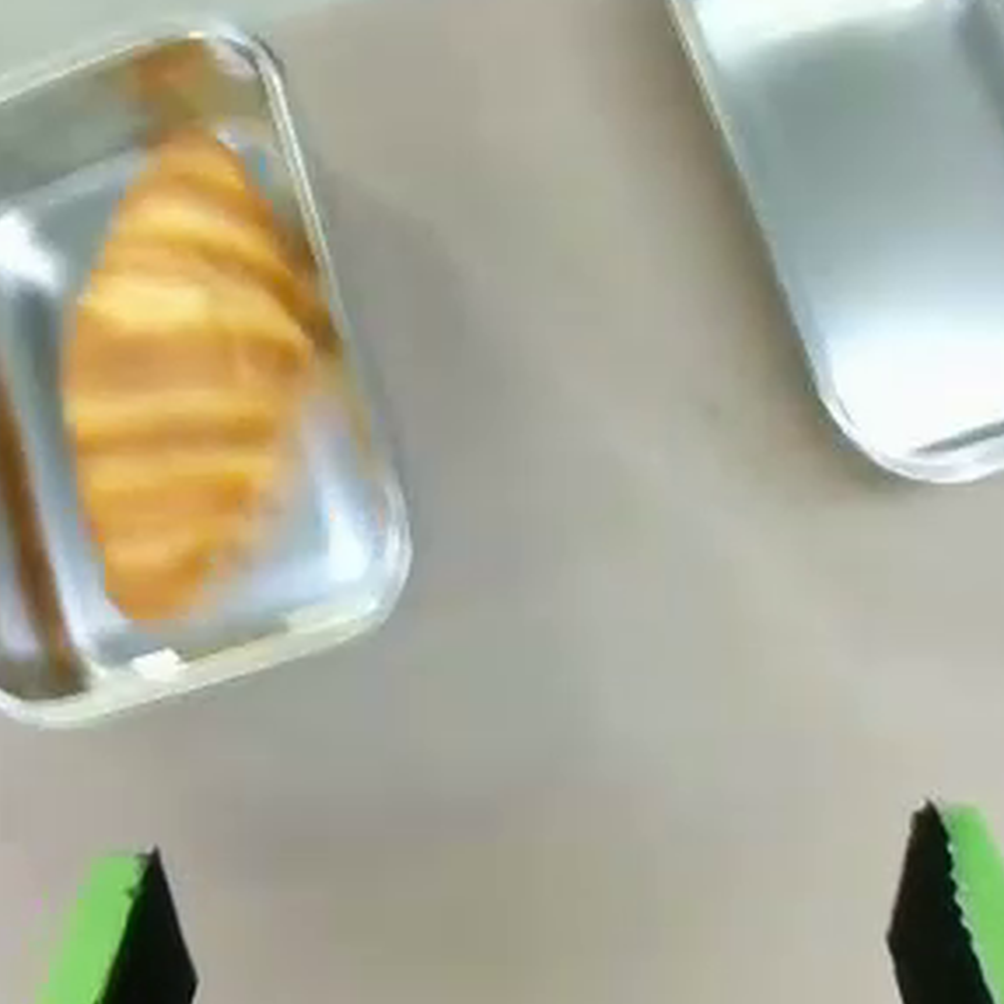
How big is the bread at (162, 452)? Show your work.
Actual size ~ 13.0 cm
Endpoints: (118, 604), (246, 171)
Size in pixels = sqrt((246 - 118)**2 + (604 - 171)**2) = 452 px
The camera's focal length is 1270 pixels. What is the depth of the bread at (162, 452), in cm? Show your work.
Depth = focal length * actual size / size in pixels = 1270 * 13.0 / 452 = 36.5 cm
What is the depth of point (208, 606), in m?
0.376
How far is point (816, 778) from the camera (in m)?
0.350
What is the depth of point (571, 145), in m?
0.379
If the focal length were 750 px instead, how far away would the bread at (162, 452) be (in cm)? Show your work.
Depth = focal length * actual size / size in pixels = 750 * 13.0 / 452 = 21.6 cm
